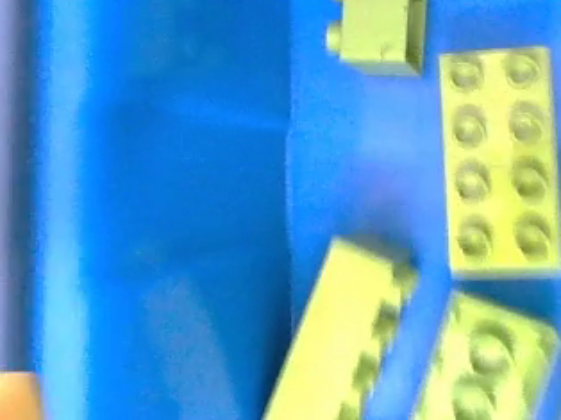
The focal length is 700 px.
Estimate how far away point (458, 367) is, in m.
0.208
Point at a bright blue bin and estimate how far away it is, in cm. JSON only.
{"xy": [188, 65], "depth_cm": 16.9}
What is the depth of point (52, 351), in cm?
13.0
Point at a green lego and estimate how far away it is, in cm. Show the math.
Pixel: (502, 161)
Edge pixels: (445, 166), (556, 160)
Apparent size = sqrt((556 - 445)^2 + (166 - 160)^2) = 111 px
Real size: about 3.1 cm
Distance = focal length * real size / apparent size = 700 * 3.1 / 111 = 19.5 cm
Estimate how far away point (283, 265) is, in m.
0.227
